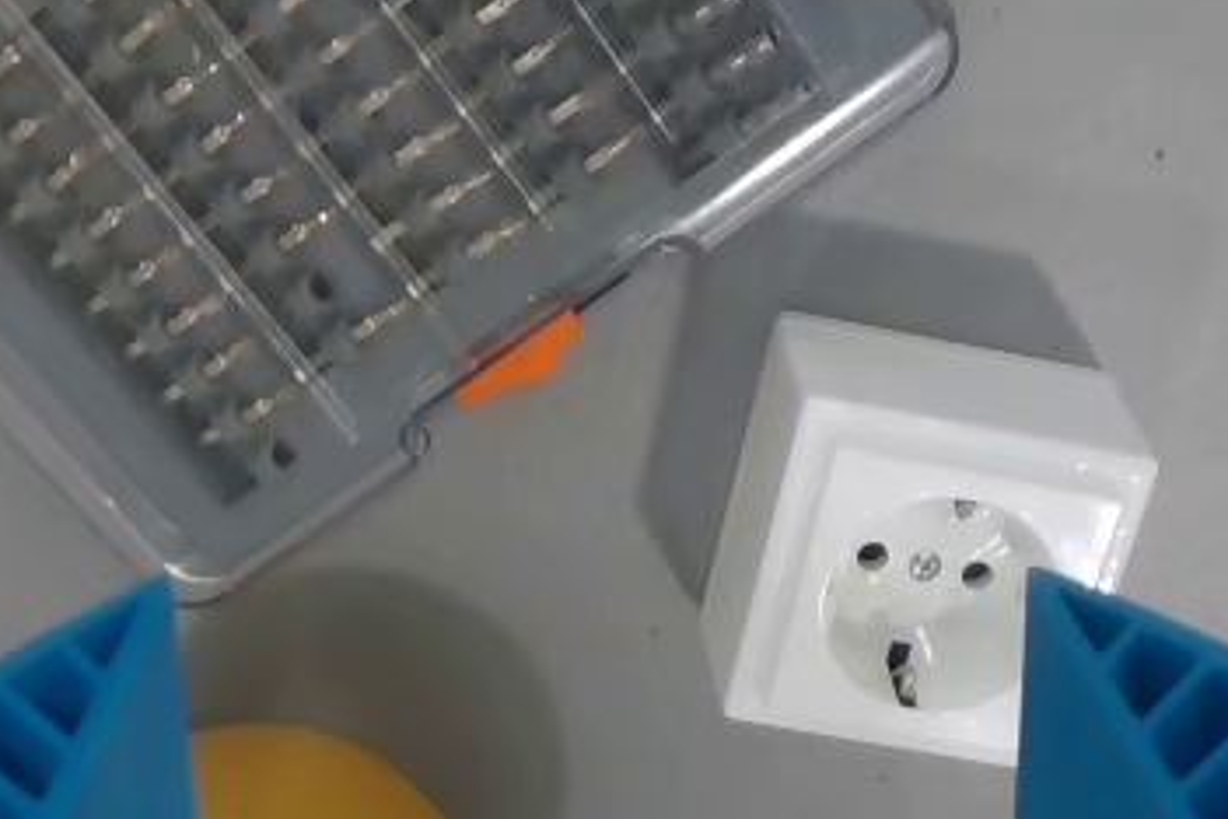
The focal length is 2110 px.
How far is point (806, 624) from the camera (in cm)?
35.9
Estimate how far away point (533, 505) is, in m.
0.40
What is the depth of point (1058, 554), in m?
0.36
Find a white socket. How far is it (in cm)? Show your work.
Pixel: (914, 470)
Opposite edges: (890, 744), (965, 348)
Apparent size = sqrt((965 - 890)**2 + (744 - 348)**2) = 403 px
Real size ~ 7.2 cm
Depth = focal length * real size / apparent size = 2110 * 7.2 / 403 = 37.7 cm
